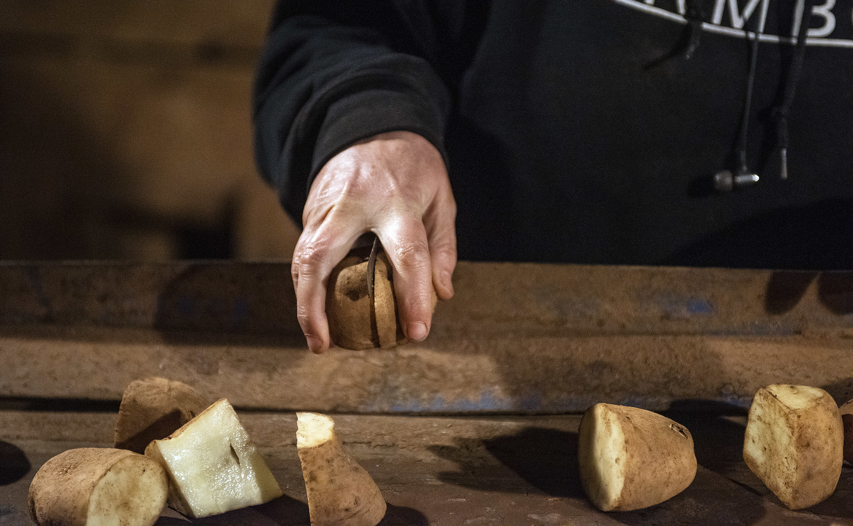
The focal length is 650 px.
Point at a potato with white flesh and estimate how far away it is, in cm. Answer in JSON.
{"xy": [213, 465], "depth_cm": 30.6}
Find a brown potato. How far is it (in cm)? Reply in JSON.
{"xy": [795, 443], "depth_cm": 30.2}
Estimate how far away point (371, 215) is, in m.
0.34
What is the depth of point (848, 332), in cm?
43.3
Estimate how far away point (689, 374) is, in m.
0.41
